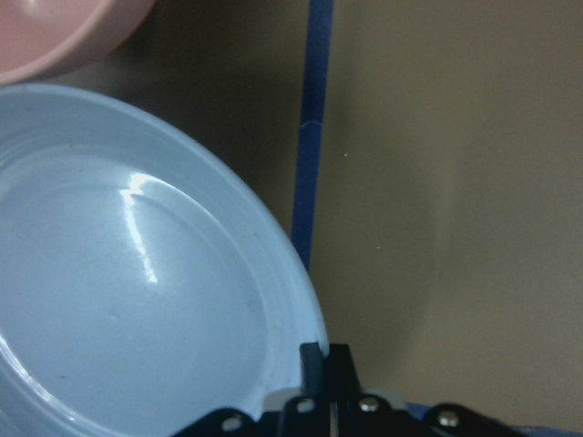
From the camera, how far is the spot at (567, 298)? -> 0.185 m
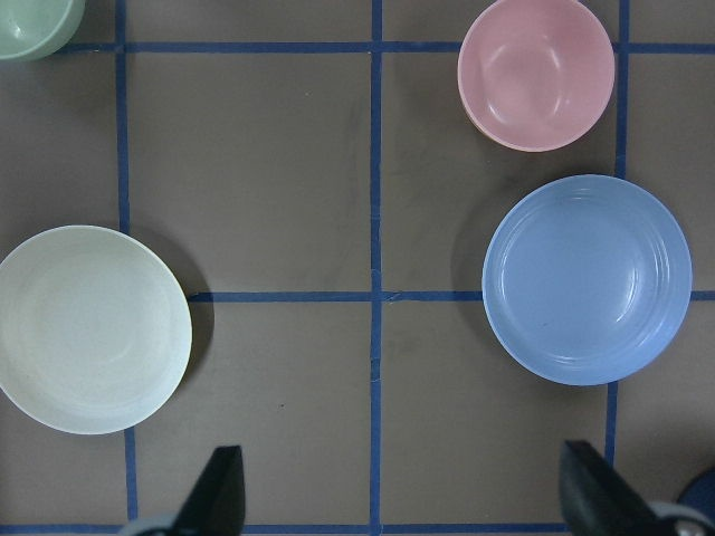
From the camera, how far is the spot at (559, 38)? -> 0.479 m
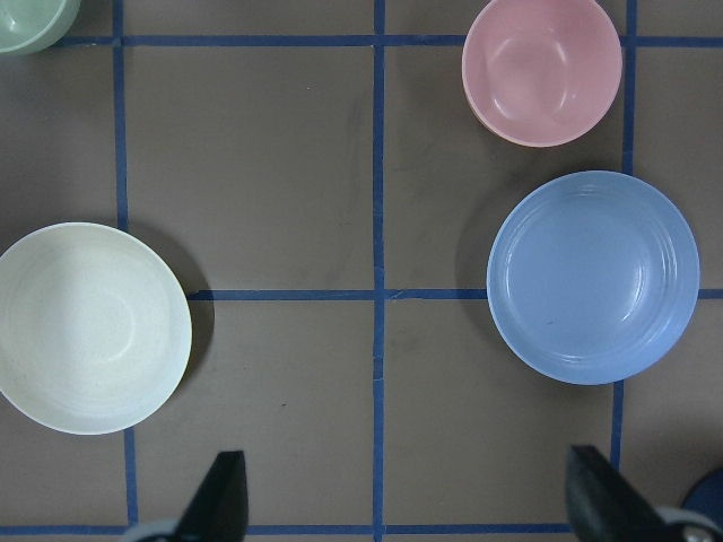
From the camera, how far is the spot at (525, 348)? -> 0.505 m
